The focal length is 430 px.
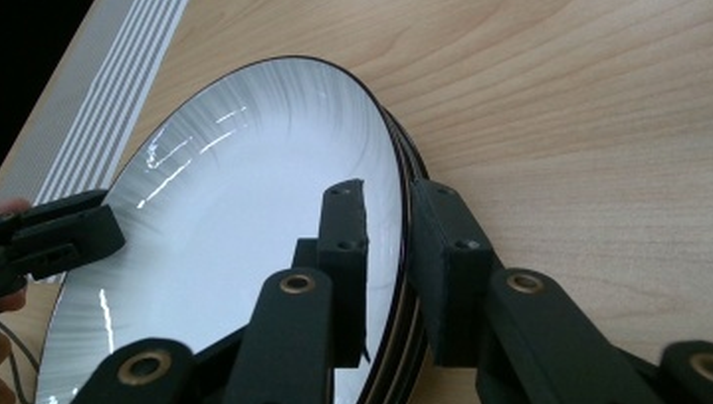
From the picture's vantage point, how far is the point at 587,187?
0.453ft

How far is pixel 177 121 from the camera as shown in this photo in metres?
0.208

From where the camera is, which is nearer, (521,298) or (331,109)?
(521,298)

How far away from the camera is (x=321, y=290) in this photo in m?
0.069

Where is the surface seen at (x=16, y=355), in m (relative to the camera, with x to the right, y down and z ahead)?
(-0.250, 0.113, 0.315)

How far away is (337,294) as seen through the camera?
0.252 ft

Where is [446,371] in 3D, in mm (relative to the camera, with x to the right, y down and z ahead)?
(29, 54, 139)

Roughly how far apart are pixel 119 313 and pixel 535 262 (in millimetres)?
179

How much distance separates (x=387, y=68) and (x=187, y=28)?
10.32 inches

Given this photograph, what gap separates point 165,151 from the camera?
8.36 inches

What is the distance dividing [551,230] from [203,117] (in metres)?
0.160

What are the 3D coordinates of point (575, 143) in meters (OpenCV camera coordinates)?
(0.074, -0.020, 0.146)

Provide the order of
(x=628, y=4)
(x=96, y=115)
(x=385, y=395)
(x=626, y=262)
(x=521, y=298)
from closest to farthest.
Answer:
(x=521, y=298), (x=385, y=395), (x=626, y=262), (x=628, y=4), (x=96, y=115)

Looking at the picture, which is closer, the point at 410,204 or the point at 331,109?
the point at 410,204

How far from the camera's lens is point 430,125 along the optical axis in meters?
0.183

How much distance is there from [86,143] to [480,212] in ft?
1.323

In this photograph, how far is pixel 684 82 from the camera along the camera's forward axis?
134 mm

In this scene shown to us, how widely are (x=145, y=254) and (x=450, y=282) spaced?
0.182 m

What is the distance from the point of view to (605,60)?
15.1 cm

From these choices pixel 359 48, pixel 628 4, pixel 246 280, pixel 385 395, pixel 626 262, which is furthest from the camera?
pixel 359 48

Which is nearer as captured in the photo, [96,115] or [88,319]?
[88,319]

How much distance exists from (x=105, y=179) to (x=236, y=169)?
20.4 centimetres

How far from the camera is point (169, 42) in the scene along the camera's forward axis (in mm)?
399
